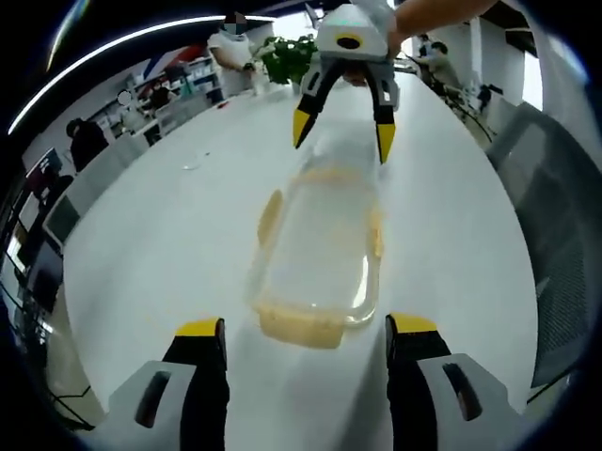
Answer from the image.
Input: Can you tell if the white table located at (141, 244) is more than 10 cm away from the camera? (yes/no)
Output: Yes.
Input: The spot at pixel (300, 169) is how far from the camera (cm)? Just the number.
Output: 28.2
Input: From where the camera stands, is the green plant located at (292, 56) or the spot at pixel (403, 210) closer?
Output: spot at pixel (403, 210)
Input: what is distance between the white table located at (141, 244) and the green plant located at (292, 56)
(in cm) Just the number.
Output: 74.6
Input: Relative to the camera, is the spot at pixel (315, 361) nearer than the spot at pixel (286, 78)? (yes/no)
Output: Yes.
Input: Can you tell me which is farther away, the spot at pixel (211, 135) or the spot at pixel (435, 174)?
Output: spot at pixel (211, 135)
